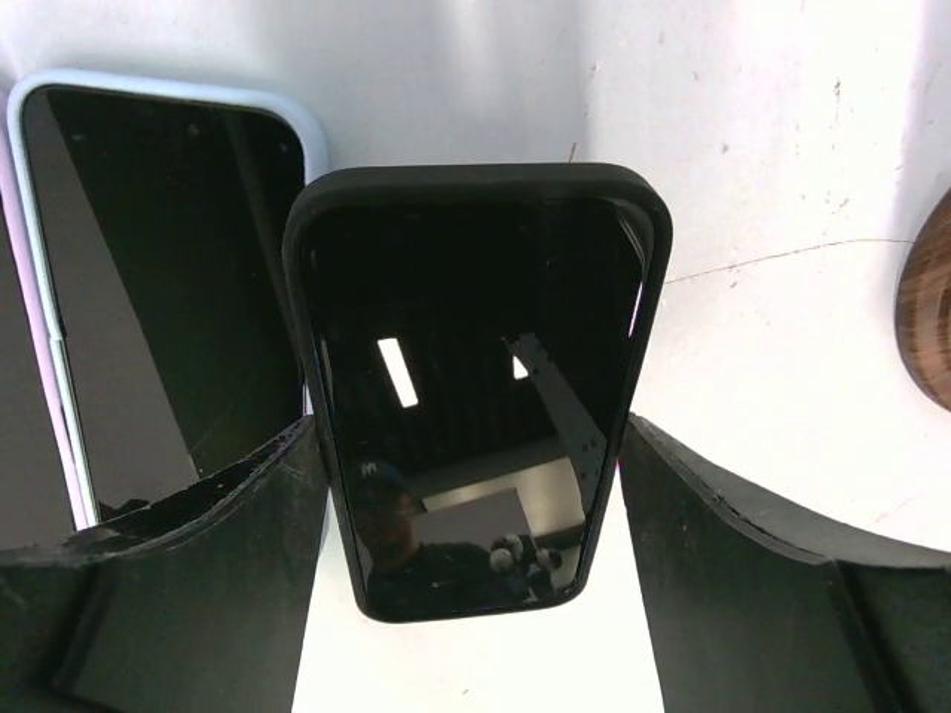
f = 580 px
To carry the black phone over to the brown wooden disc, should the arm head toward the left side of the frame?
no
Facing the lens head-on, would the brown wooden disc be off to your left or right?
left
